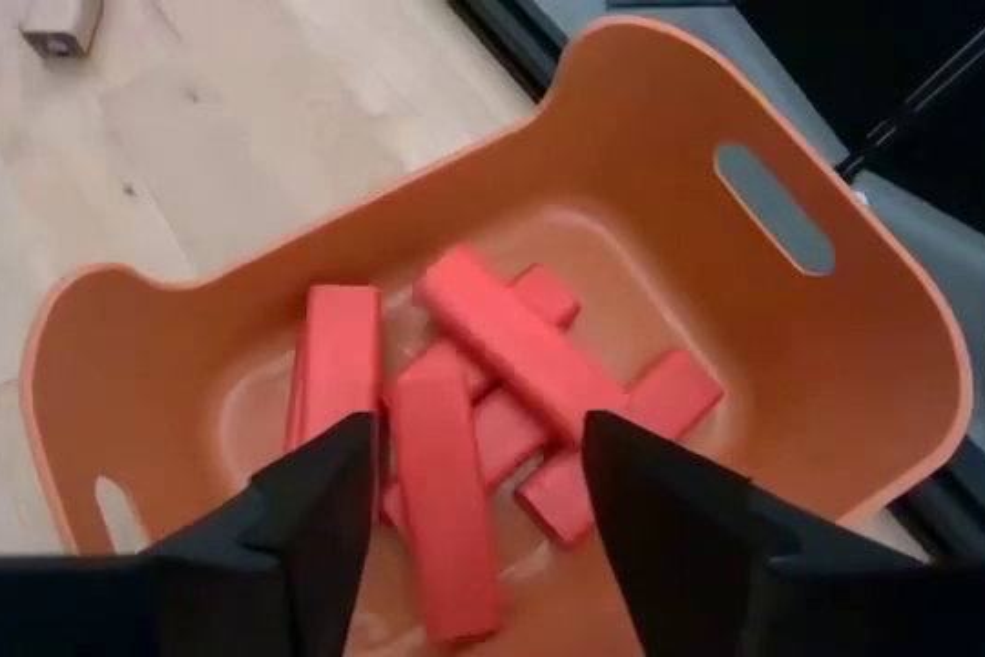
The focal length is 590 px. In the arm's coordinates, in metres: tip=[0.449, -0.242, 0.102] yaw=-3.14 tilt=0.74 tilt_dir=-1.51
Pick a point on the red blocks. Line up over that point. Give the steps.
Red blocks: pixel (464, 395)
Where the gripper would land: (476, 481)
Offset right in the image ≈ -0.004 m
Offset up in the image ≈ 0.025 m
Image right, in the arm's axes = (cos(yaw), sin(yaw)) = (cos(-3.14), sin(-3.14)) = (-1.000, -0.002)
Image up, in the arm's axes = (-sin(yaw), cos(yaw)) = (0.002, -1.000)
Move = offset right × image right + offset up × image up = -0.004 × (-1.000, -0.002) + 0.025 × (0.002, -1.000) = (0.004, -0.025) m
Target = tip + move = (0.449, -0.242) + (0.004, -0.025) = (0.453, -0.267) m
Distance to move = √(0.004² + (-0.025)²) = 0.025 m
Lined up already (within 0.02 m)? 0.025 ≥ 0.02, so no
